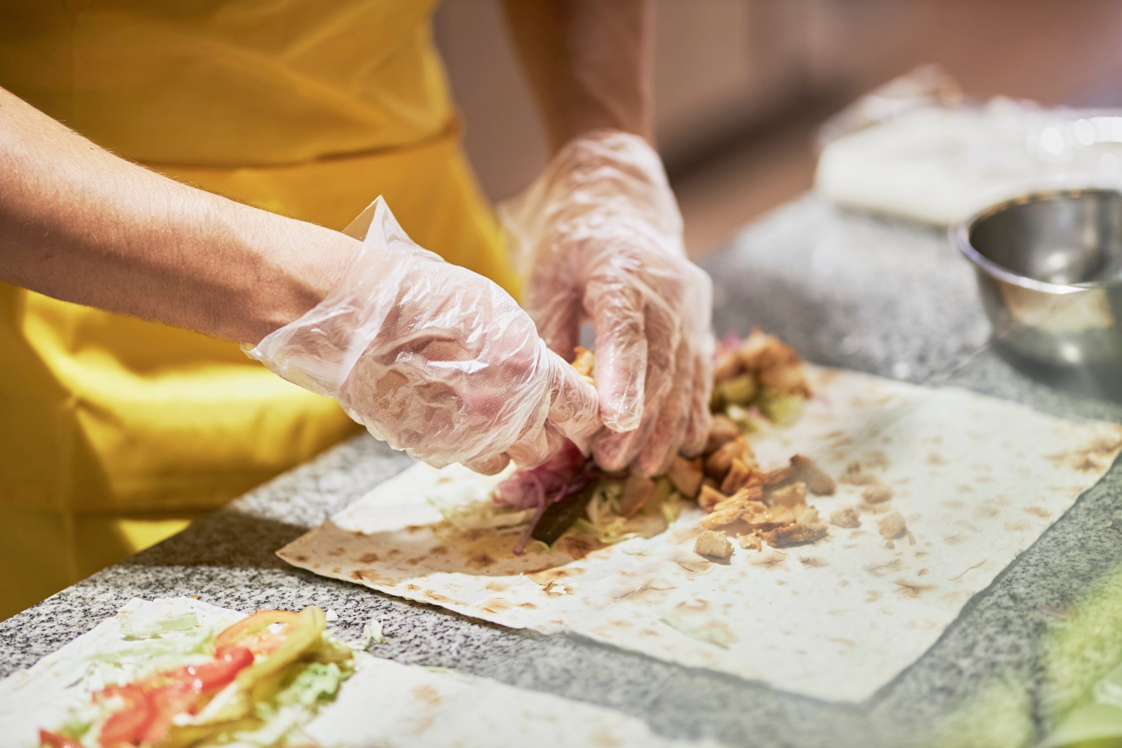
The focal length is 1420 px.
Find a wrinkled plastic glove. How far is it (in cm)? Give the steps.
Location: (432, 359)
Opposite edges: (321, 302), (587, 436)
Size in the image = √((587 − 321)² + (436 − 302)²) = 298 px
Physical size ≈ 15.5 cm
Distance = focal length × physical size / size in the image = 1420 × 15.5 / 298 = 73.9 cm
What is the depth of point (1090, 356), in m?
0.87
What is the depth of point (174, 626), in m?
0.74
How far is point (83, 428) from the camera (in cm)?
91.0
